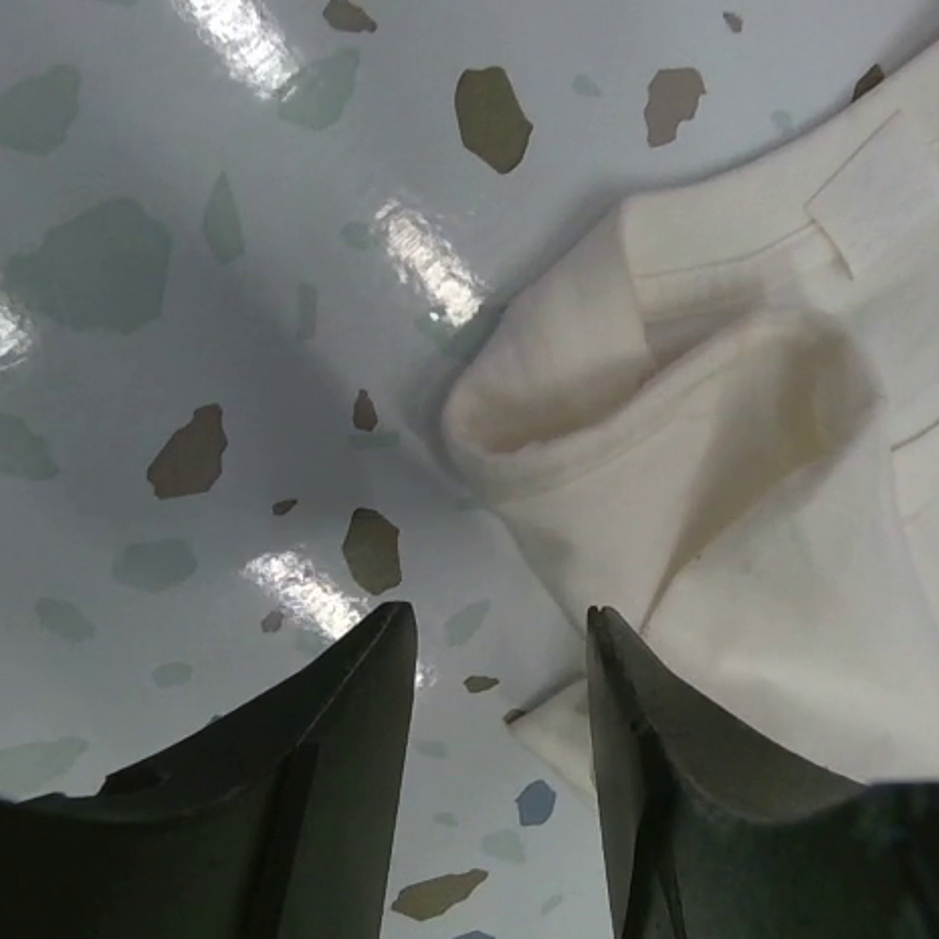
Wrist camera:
how far away is the cloth from the camera in this shot
I need it in m.

About 0.189 metres.

Could you tell me how far apart the sewn-in white label @ x=889, y=186 and the cloth @ x=715, y=469 really are in m?

About 0.076 metres.

For a two-finger grasp, how wide is the sewn-in white label in m?

About 0.031 metres.

